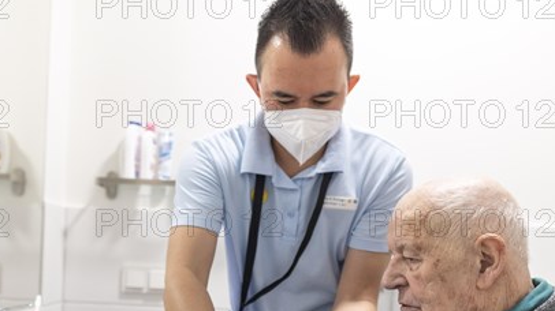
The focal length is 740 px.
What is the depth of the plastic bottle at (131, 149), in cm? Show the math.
Edges: (133, 120), (128, 178)
True span ~ 17.8 cm
Span in the image = sqrt((133 - 128)**2 + (178 - 120)**2) = 58 px
Distance = focal length * true span / span in the image = 740 * 17.8 / 58 = 227.1 cm
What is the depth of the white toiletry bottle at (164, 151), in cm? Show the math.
Edges: (165, 129), (164, 179)
True span ~ 15.6 cm
Span in the image = sqrt((165 - 164)**2 + (179 - 129)**2) = 50 px
Distance = focal length * true span / span in the image = 740 * 15.6 / 50 = 230.9 cm
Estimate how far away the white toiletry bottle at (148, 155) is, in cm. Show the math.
Edges: (150, 124), (145, 179)
True span ~ 16.9 cm
Span in the image = sqrt((150 - 145)**2 + (179 - 124)**2) = 55 px
Distance = focal length * true span / span in the image = 740 * 16.9 / 55 = 227.4 cm
